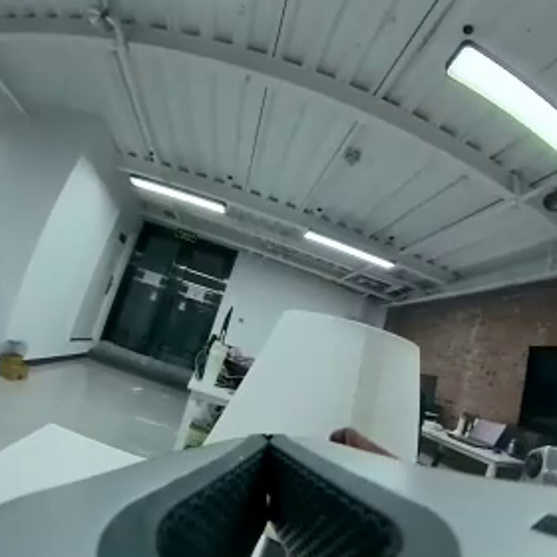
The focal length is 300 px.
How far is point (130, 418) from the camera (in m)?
2.64
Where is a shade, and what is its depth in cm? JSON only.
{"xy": [321, 382], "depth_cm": 21.0}
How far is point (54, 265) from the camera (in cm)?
278.0
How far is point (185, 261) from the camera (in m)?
4.41
